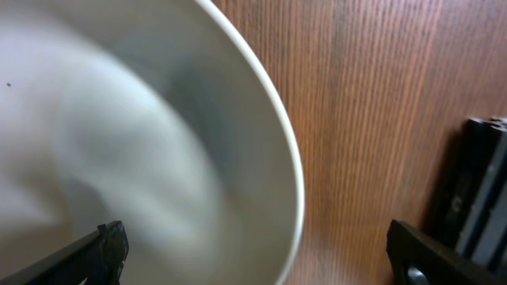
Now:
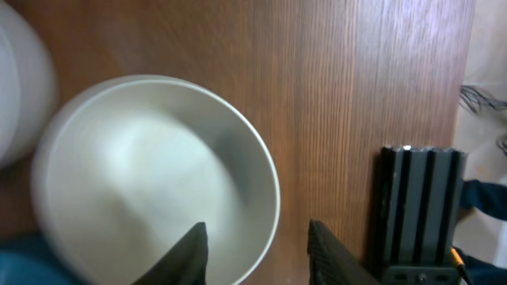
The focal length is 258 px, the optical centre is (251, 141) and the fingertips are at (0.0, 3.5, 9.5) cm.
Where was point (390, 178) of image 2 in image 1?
[481, 172]
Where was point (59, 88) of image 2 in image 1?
out of view
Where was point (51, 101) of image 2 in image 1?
out of view
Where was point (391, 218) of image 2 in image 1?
[468, 229]
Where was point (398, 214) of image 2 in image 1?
[479, 223]
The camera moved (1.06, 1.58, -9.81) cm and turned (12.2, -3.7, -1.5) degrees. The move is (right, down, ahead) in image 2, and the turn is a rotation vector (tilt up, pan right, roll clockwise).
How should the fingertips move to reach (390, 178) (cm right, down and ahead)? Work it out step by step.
Same point in image 1: (481, 172)
Lens distortion: small
Without the rotation = (481, 172) rotated by (-12.2, 3.7, 1.5) degrees = (525, 241)
Shift in x = 525 - 390 = 135 px
Pixels from centre = 525 - 251 = 274 px
Depth = (focal length * move right - pixels from centre * move ahead) / shift = (258 * 1.06 - 274 * (-9.81)) / 135 = (273.48 - (-2687.94)) / 135 = 2961.42 / 135 = 21.9 cm
Right of the camera ~ 12.0 cm
Down from the camera ~ 3.2 cm
Offset = (right, down, depth) - fingertips = (12.0, 3.2, 21.9) - (0.0, 3.5, 9.5) = (12.0, -0.3, 12.4) cm
Between the fingers? no
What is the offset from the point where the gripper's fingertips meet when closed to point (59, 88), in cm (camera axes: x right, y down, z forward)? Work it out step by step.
Same point in image 1: out of view, so can't triangulate
Estimated depth ~ 23.0 cm
Right of the camera ~ -17.3 cm
Down from the camera ~ -4.8 cm
Offset = (right, down, depth) - fingertips = (-17.3, -4.8, 23.0) - (0.0, 3.5, 9.5) = (-17.3, -8.3, 13.5) cm
Between the fingers? no
